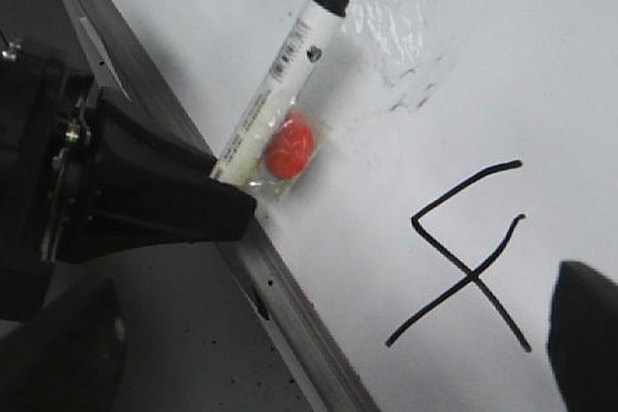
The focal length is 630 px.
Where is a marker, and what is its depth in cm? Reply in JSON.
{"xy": [323, 16], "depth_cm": 24.9}
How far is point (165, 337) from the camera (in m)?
1.20
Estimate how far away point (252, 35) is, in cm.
33.0
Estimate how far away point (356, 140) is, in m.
0.29
